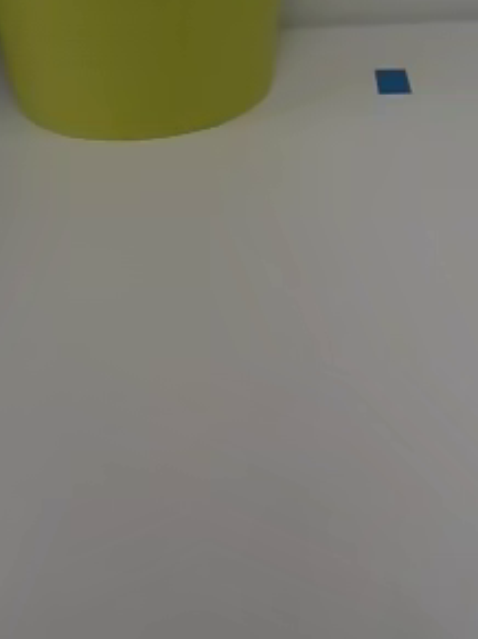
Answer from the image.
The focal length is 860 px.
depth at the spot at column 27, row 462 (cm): 28.0
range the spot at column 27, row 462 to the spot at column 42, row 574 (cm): 4.7
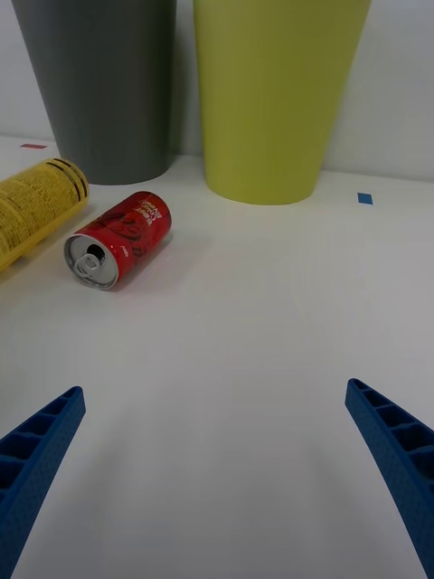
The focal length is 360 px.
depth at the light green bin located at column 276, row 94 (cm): 37.2
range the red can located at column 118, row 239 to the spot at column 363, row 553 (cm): 25.4
